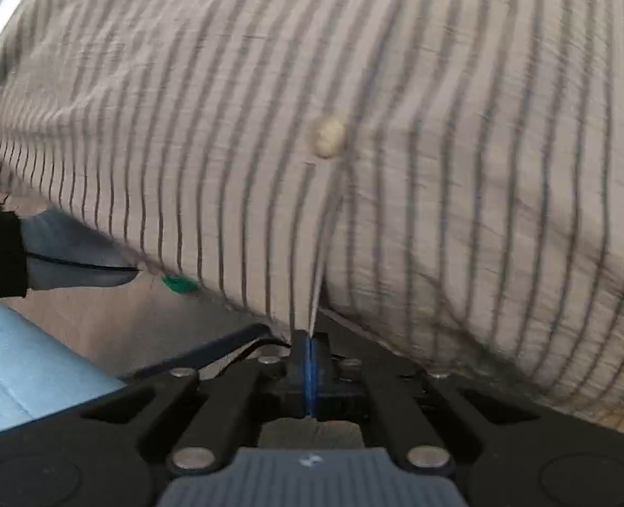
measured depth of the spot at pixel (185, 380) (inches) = 3.3
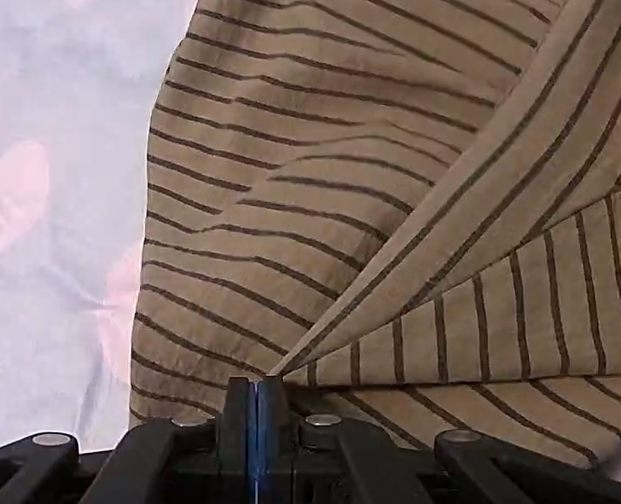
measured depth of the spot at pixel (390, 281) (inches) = 6.6
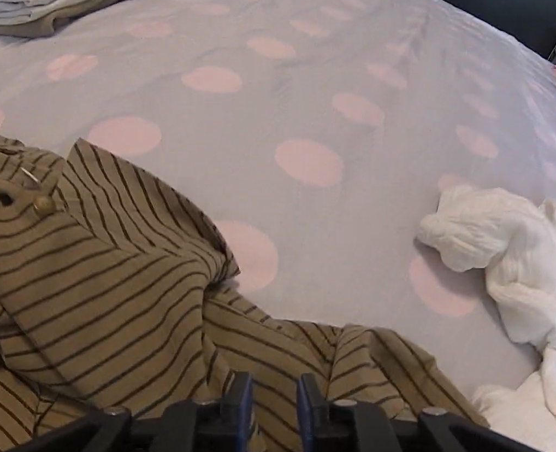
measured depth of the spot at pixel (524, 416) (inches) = 8.9
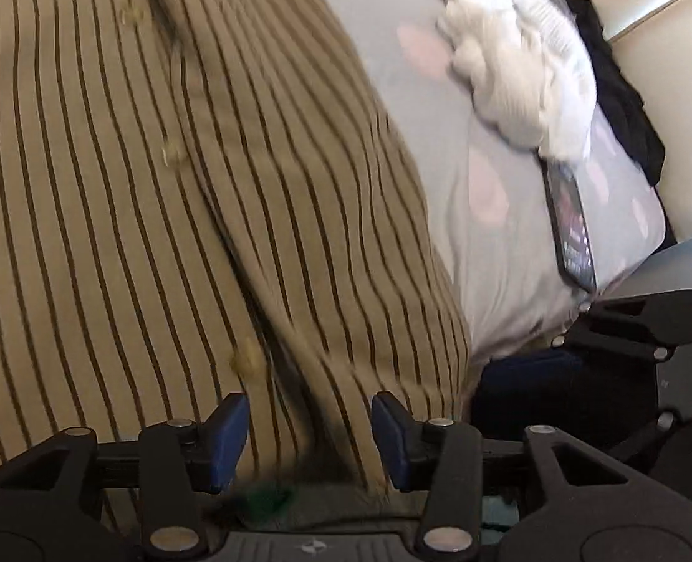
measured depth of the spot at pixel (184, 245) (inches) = 7.8
